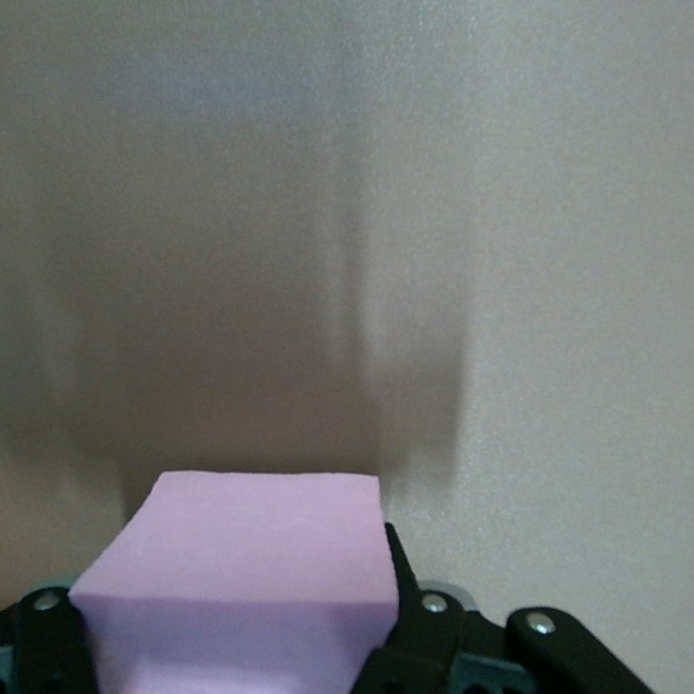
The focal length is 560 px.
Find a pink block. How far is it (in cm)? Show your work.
Pixel: (245, 584)
Edge pixels: (77, 582), (393, 582)
Size in pixels = 393 − 77 = 316 px
Physical size ≈ 6.5 cm
Distance = focal length × physical size / size in pixels = 560 × 6.5 / 316 = 11.5 cm
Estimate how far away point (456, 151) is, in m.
0.144
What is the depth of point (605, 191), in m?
0.144
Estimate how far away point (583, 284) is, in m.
0.149
